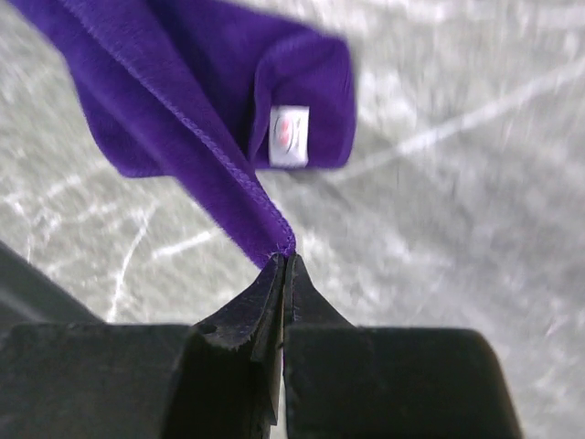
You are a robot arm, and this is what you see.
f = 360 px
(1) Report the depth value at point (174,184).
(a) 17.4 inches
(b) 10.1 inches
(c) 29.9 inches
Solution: b
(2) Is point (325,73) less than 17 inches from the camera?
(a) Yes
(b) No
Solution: a
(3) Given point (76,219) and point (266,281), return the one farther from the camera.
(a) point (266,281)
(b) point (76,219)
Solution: b
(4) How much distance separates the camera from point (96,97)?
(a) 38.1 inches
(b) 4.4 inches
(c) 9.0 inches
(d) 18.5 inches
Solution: c
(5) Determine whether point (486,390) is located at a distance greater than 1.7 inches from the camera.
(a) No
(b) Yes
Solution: a
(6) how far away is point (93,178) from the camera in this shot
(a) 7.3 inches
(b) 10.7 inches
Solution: b
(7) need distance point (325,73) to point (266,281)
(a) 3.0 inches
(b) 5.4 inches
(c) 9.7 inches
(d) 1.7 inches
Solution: b
